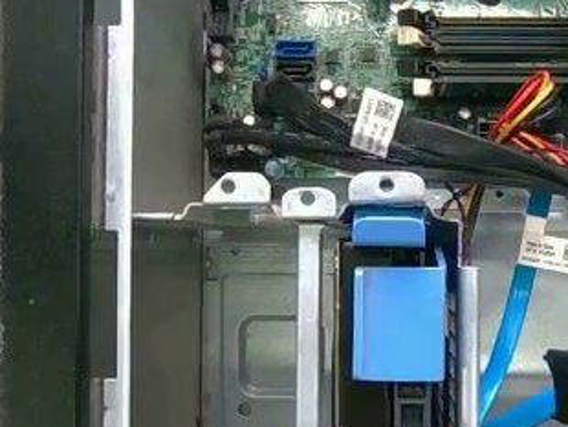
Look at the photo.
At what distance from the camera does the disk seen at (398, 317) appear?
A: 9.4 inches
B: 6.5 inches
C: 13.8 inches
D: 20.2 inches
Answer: B
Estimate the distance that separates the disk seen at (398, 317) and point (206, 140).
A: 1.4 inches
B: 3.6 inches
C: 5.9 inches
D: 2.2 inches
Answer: C
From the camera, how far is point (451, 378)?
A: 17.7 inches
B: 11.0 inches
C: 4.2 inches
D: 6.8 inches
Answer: D
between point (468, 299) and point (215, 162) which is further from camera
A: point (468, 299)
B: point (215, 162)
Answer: B
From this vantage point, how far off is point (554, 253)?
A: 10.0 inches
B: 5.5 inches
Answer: A
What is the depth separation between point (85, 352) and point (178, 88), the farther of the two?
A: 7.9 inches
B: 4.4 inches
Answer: B
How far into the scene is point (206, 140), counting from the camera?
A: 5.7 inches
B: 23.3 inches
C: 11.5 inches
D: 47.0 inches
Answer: C
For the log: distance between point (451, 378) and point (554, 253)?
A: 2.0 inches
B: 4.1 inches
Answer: B
